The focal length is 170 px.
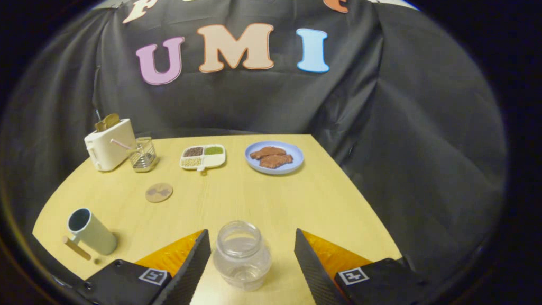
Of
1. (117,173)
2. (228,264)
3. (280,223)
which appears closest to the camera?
(228,264)

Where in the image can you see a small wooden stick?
[75,248]

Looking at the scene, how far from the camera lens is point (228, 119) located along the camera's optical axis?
877mm

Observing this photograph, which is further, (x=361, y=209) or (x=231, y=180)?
(x=231, y=180)

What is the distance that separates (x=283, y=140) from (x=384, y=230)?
0.55 m

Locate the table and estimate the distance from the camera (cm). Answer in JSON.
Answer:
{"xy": [254, 203], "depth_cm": 39.4}

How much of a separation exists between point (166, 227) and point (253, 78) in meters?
0.78

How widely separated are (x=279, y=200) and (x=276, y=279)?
21.6 cm

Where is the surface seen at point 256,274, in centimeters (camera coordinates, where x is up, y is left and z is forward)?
(-15.1, 1.3, 14.4)

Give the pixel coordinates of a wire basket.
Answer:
[143,154]

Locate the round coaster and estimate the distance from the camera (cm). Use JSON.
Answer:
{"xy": [158, 191], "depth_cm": 39.9}

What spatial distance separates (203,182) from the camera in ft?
1.48

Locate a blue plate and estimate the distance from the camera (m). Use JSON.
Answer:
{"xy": [274, 157], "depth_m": 0.572}

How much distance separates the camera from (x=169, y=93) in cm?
77.7

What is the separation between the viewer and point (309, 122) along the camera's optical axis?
84.8 centimetres

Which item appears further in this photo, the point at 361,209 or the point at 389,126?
the point at 389,126

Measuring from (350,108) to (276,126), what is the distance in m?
0.41

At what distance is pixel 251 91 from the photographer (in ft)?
2.64

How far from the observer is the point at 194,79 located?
752 millimetres

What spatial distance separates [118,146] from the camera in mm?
481

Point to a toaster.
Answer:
(106, 144)

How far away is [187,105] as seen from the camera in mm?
824

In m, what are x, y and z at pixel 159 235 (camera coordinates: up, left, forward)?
(-0.205, 0.243, 0.280)
